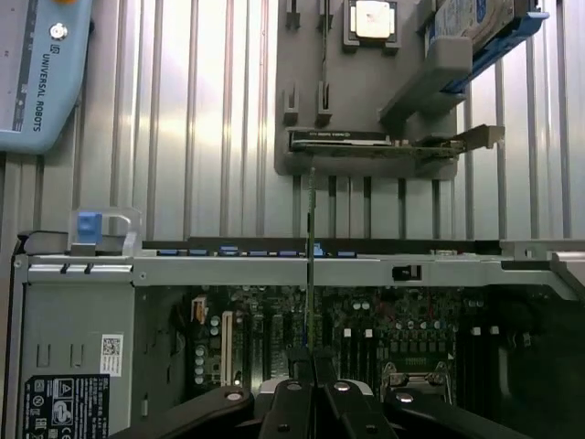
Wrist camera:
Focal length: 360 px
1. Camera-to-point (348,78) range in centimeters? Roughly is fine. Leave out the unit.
40
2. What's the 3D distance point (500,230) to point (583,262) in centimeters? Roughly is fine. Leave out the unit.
18
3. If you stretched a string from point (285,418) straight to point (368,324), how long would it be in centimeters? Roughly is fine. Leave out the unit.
30
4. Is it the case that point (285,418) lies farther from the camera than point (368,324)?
no
